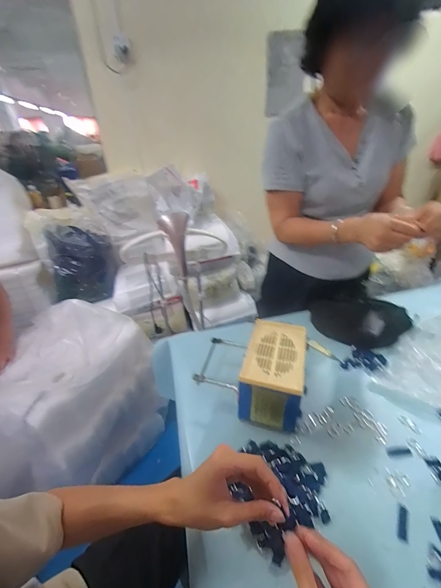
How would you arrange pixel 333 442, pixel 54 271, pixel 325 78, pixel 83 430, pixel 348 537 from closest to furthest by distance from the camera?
pixel 348 537 → pixel 333 442 → pixel 325 78 → pixel 83 430 → pixel 54 271

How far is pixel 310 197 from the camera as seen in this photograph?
0.72 m

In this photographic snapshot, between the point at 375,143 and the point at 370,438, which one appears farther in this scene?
the point at 375,143

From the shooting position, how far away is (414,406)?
545 mm

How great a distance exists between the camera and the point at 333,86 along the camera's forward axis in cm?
64.3

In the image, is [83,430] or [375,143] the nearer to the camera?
[375,143]

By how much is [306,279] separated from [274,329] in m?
0.32

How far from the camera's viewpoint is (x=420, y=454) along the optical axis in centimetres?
46.9

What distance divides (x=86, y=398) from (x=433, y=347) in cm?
98.0

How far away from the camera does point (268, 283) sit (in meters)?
0.90

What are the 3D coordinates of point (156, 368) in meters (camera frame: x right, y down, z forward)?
(-0.275, 0.321, 1.146)

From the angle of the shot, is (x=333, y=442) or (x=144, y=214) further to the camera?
(x=144, y=214)

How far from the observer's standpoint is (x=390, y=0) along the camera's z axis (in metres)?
0.52

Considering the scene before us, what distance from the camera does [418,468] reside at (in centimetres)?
45.0

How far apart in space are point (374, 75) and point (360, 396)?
728 millimetres

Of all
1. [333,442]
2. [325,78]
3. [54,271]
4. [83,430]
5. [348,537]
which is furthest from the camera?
[54,271]

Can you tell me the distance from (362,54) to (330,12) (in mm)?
106

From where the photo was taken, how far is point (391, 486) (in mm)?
429

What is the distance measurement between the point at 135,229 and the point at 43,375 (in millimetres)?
986

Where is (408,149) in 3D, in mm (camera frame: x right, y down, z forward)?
(483, -370, 680)

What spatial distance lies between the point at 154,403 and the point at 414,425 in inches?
37.95

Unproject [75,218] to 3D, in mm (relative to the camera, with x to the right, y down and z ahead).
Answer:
(-810, -421, 1477)

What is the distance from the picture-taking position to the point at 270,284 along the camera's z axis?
2.940 feet
